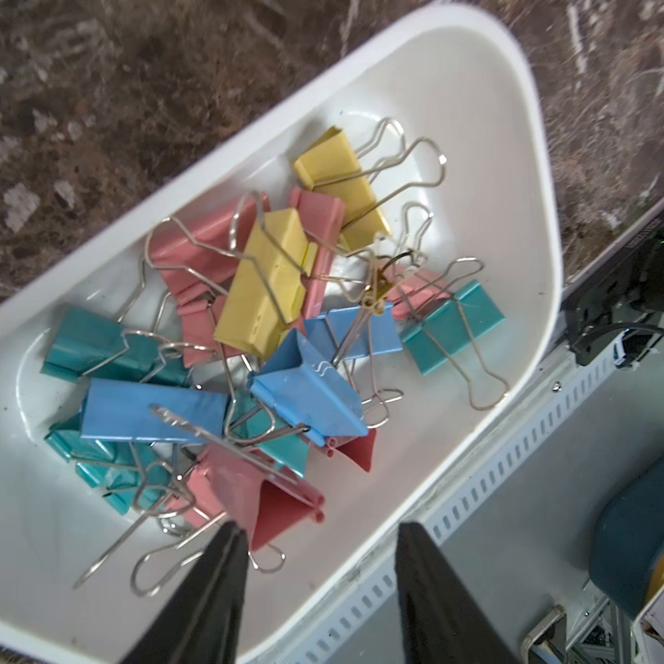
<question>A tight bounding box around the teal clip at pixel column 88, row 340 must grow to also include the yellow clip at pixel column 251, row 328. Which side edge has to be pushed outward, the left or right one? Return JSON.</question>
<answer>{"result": "right"}</answer>
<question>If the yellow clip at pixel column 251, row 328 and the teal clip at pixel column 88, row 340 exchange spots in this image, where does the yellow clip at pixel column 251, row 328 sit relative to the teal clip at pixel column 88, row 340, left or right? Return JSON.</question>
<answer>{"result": "left"}</answer>
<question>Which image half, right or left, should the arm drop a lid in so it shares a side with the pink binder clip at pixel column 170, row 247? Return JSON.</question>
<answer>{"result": "left"}</answer>
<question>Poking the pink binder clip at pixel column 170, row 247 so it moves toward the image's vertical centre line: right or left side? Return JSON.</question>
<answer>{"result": "left"}</answer>
